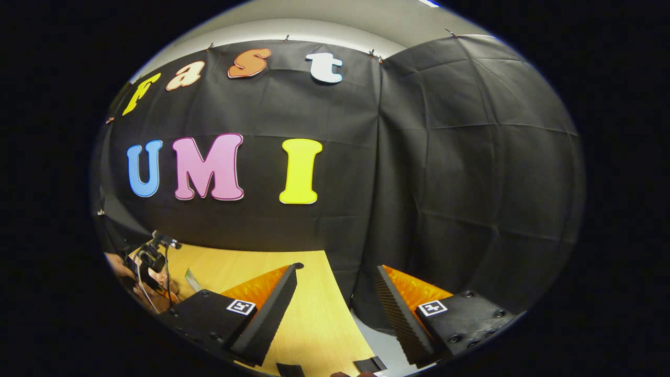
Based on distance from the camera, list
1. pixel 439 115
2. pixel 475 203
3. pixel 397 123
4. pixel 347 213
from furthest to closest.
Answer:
1. pixel 347 213
2. pixel 397 123
3. pixel 439 115
4. pixel 475 203

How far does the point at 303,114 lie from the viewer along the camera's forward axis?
0.642 meters

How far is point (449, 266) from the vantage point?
46.0 centimetres

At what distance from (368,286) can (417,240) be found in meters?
0.472

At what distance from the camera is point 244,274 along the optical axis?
52.3 centimetres

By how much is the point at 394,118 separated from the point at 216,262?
1120 mm

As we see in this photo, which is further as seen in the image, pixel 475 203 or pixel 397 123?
pixel 397 123

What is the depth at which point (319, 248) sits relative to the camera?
799mm

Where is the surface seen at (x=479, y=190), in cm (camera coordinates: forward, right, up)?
(39.6, 46.5, 1.0)

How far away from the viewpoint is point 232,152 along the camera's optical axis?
0.569 meters

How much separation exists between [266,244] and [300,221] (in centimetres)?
21.1

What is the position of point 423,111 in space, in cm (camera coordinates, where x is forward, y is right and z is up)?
(56.0, 36.9, 38.9)

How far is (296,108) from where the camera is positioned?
0.624 m

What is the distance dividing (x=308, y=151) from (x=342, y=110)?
0.274 metres

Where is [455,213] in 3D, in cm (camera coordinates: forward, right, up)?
(47.1, 41.6, -8.2)

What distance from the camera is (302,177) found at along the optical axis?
27.51 inches

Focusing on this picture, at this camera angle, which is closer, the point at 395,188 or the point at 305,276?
the point at 305,276

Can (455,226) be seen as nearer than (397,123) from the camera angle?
Yes

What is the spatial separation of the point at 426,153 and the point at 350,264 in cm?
76.6

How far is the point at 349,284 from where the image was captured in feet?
3.034

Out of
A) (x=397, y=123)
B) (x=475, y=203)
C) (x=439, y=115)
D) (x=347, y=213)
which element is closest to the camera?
(x=475, y=203)

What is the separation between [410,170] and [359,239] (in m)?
0.485

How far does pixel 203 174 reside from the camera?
21.19 inches
